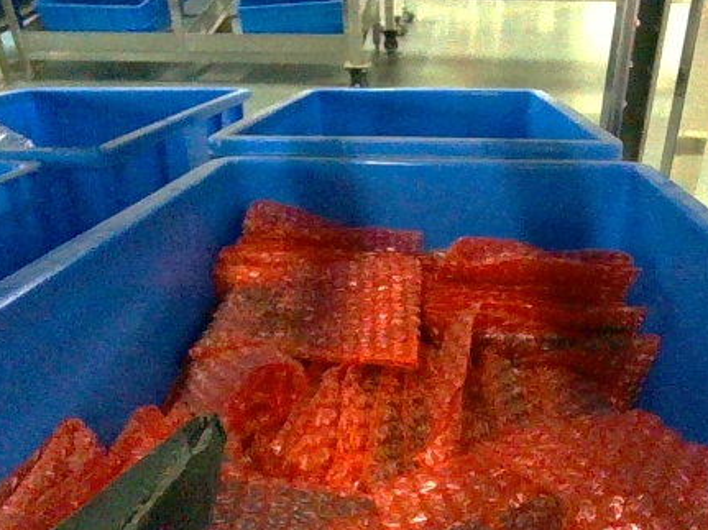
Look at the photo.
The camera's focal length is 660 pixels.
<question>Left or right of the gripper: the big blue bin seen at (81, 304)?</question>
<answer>left</answer>
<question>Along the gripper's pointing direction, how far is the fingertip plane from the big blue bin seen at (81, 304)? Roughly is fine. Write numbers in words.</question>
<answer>nineteen centimetres</answer>
